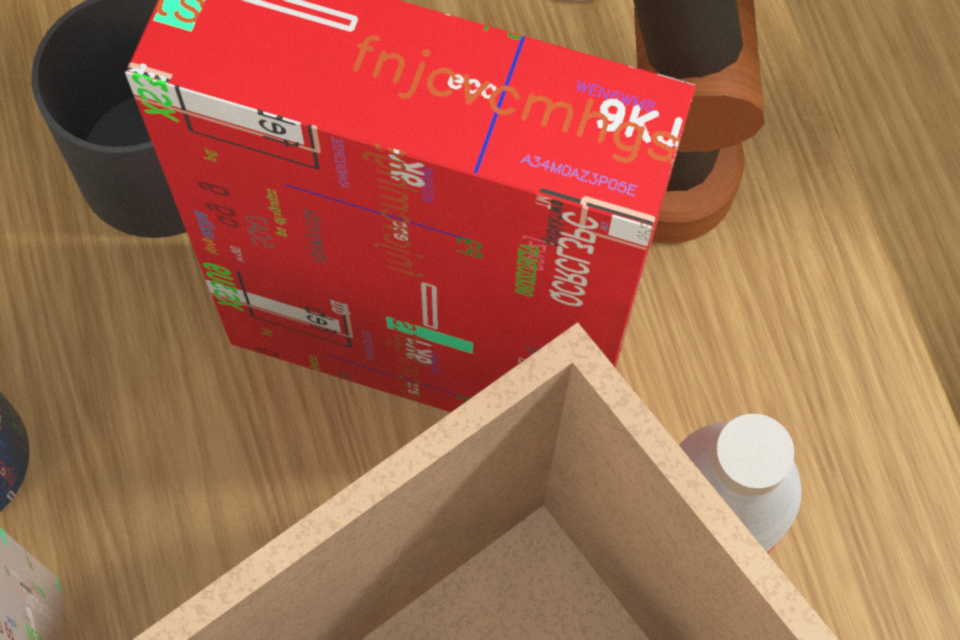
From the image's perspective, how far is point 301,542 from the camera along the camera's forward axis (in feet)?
1.902

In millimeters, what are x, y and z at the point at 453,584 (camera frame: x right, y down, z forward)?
(-13, 129, 794)

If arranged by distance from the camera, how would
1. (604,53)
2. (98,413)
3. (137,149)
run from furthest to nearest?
(604,53) > (98,413) > (137,149)

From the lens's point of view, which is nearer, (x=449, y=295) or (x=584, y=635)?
(x=449, y=295)

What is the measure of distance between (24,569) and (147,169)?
0.198 meters

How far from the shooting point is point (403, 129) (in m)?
0.565

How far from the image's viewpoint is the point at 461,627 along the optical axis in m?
0.786

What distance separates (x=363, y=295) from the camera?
2.319ft

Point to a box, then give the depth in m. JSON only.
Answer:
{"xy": [405, 184], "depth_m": 0.585}

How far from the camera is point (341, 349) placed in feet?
2.582

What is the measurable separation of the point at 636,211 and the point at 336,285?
19.1cm

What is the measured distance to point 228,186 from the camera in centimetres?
64.0

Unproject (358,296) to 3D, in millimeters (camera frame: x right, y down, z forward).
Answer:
(-53, -10, 710)

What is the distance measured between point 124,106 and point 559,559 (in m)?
0.338

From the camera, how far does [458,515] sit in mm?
695

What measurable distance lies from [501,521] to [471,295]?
0.149m

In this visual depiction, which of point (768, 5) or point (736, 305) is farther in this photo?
point (768, 5)

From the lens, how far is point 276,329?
2.593ft
